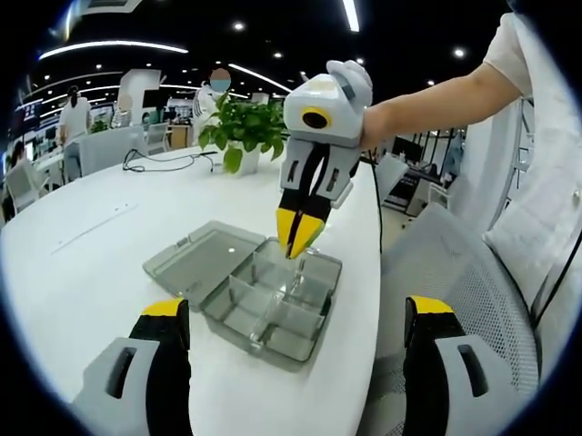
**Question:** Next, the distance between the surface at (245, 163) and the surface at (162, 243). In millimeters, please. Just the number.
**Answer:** 464

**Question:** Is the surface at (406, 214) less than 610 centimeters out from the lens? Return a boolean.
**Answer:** True

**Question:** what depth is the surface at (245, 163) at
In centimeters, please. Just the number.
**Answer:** 67.2

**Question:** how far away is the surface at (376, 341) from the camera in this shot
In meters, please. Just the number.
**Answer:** 0.194

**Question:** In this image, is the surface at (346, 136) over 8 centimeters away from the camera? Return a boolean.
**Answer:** True

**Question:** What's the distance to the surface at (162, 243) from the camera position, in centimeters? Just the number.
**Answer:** 28.4

